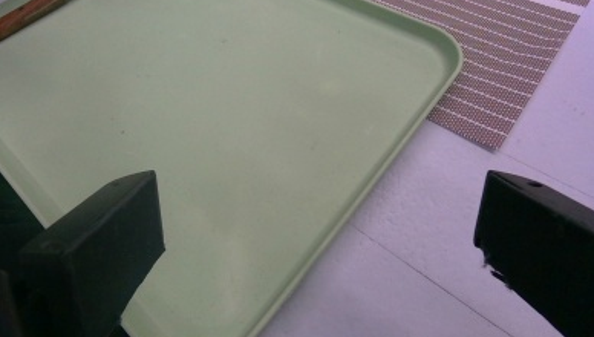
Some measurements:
Query: Range to the spot at (259, 170), in cm? Reply in plain English.
Result: Measured from the camera, the spot at (259, 170) is 20.5 cm away.
Query: Is the spot at (291, 297) at less than 11 cm from the camera?
Result: Nope
Query: Tell me the distance from the camera to the spot at (156, 319). [cm] Reply in plain English.
Result: Looking through the camera, the spot at (156, 319) is about 16.6 cm away.
